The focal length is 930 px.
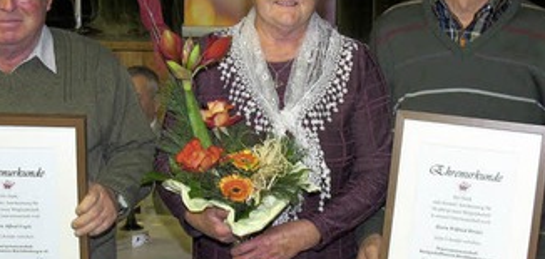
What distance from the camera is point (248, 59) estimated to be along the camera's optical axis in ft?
7.89

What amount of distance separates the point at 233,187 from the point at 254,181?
6cm

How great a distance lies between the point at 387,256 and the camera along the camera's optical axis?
94.8 inches

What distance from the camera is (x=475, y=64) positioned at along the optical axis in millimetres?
2429

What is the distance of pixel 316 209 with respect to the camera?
2411 mm

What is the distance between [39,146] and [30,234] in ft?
0.79

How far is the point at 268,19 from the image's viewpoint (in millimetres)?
2368

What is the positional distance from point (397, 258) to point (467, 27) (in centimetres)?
64

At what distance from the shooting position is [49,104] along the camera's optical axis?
2.43 m

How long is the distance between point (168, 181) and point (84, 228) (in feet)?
0.84

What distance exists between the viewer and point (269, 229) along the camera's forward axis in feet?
7.67

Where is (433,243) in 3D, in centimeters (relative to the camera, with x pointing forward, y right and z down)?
(239, 41, 29)

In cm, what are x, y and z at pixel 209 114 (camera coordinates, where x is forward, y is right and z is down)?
(227, -15, -4)

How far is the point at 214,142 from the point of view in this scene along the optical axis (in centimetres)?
235

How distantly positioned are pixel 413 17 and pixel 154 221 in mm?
1857

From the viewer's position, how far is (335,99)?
2375mm

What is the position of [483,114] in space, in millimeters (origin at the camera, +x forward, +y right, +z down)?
(2421, 547, -39)

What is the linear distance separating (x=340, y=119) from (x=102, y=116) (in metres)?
0.63
